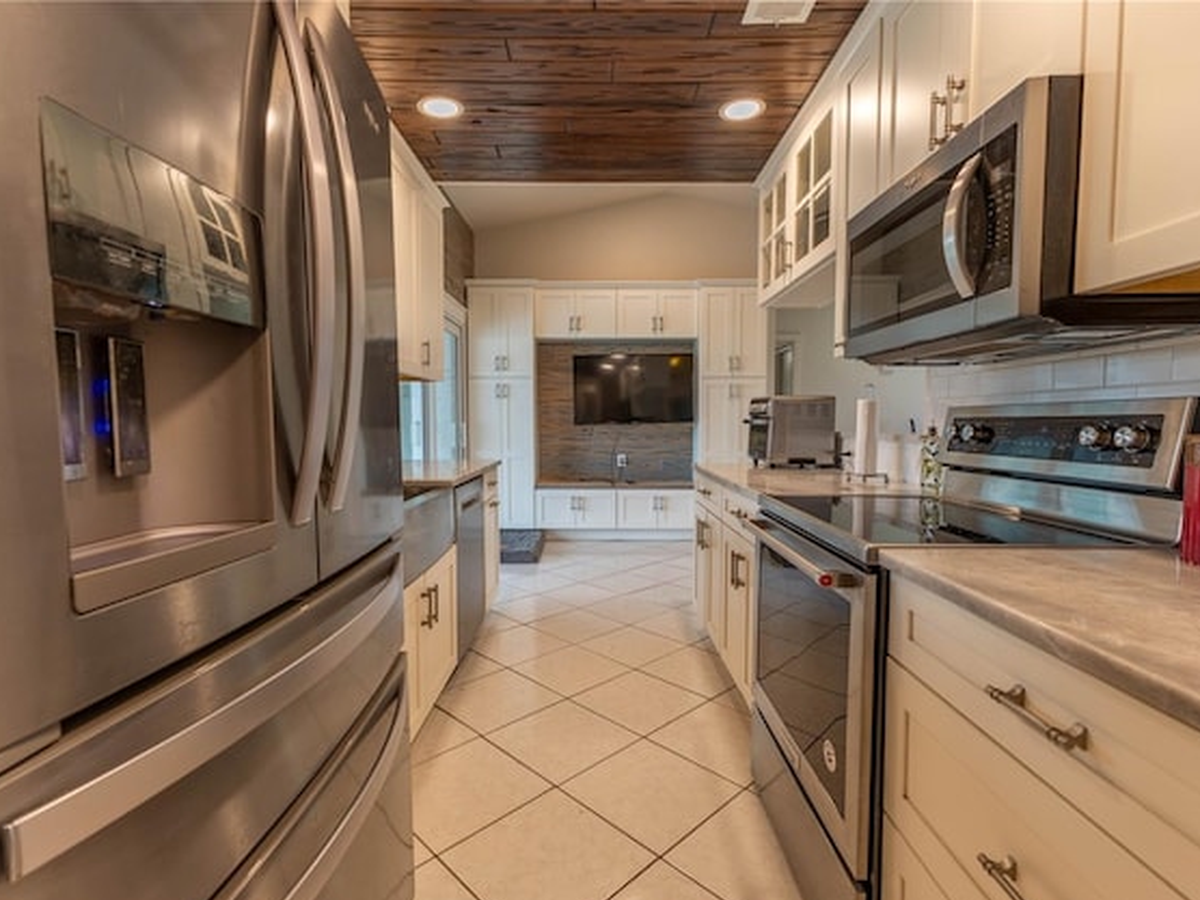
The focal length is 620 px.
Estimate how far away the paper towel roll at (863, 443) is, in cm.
237.1
